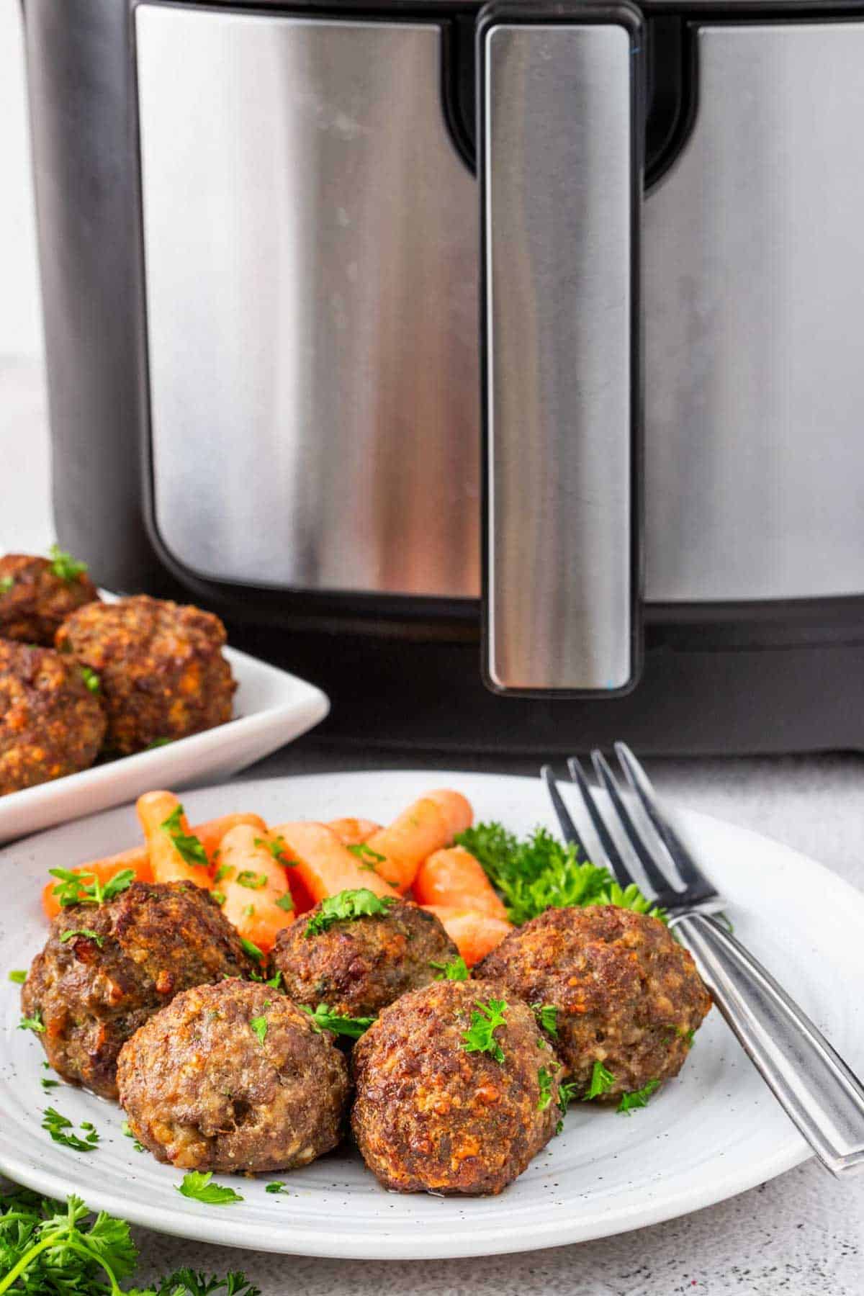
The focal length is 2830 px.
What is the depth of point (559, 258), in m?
0.607
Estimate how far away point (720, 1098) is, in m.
0.560
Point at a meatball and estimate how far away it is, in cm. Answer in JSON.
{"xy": [606, 991], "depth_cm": 55.6}
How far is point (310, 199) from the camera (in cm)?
68.2
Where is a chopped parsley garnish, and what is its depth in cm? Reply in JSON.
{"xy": [543, 873], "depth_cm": 66.1}
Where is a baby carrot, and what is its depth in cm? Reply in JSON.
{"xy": [420, 834], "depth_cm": 66.4}
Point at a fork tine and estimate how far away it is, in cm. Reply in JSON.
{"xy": [662, 822], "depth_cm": 66.2}
